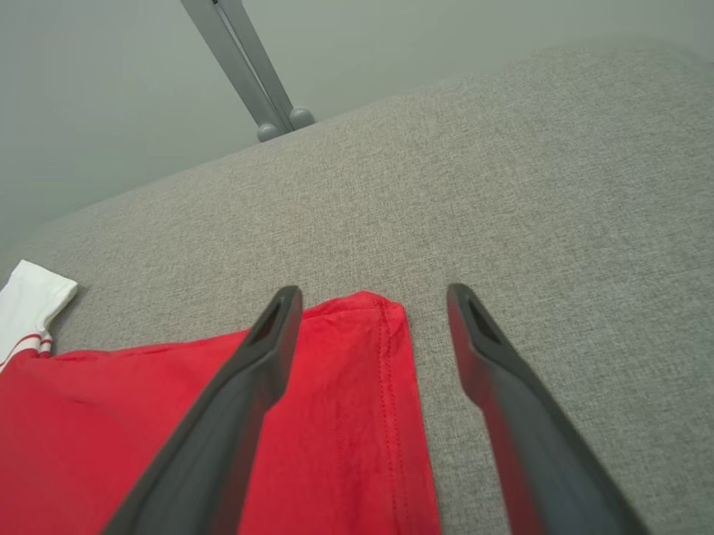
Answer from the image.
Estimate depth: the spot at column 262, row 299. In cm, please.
23.0 cm
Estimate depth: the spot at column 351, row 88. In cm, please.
60.4 cm
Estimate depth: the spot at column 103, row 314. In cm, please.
26.7 cm
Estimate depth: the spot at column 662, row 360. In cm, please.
15.3 cm
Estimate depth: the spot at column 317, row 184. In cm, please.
28.3 cm
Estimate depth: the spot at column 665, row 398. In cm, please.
14.5 cm
